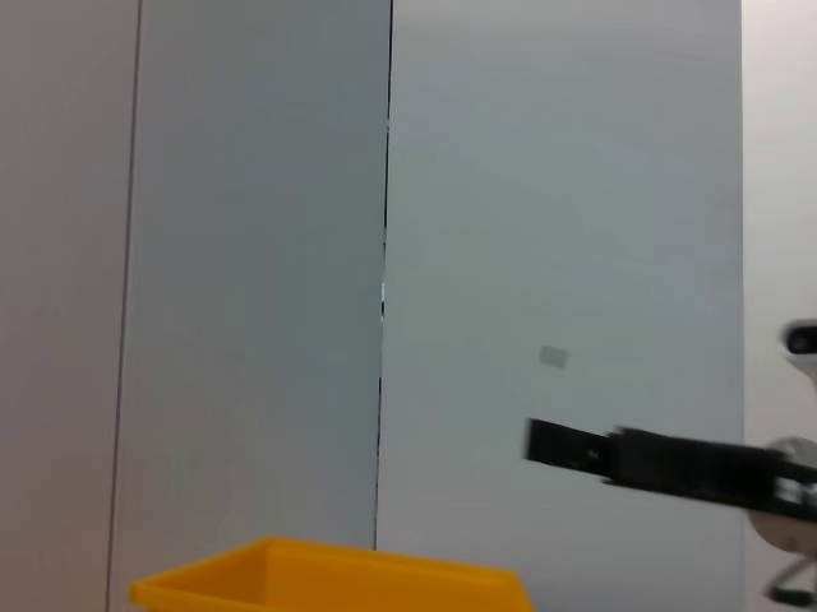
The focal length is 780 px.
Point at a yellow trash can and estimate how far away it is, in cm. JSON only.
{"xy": [276, 574], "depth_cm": 54.4}
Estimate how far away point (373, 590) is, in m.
0.515
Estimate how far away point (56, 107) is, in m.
0.498
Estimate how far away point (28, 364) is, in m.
0.476
